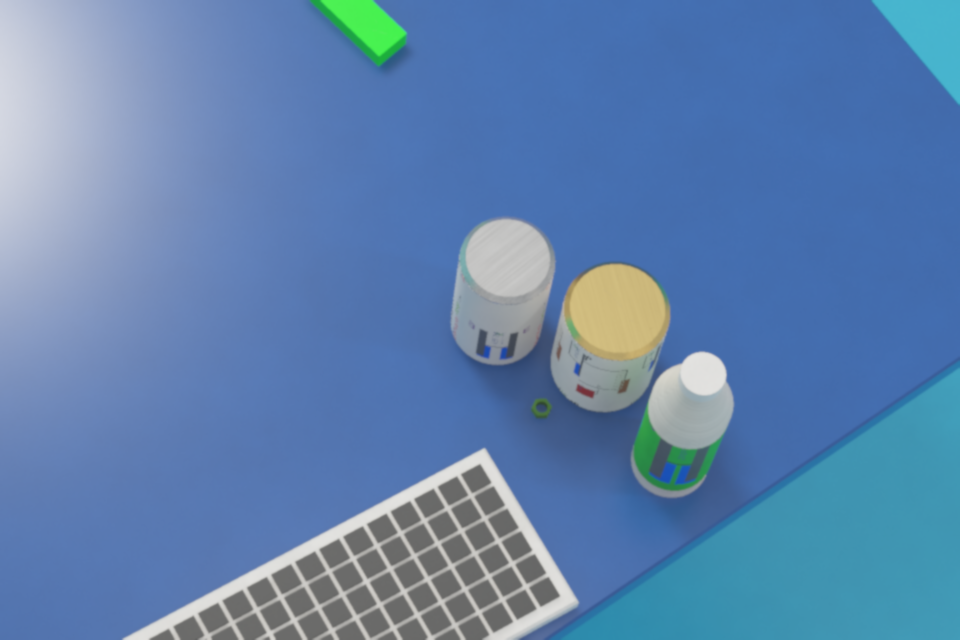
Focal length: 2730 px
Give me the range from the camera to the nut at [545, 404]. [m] 1.96 metres.
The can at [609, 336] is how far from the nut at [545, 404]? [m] 0.11 metres.
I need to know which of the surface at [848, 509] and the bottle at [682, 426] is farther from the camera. The surface at [848, 509].
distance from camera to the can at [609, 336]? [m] 1.87 metres.
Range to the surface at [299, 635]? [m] 1.87 metres.
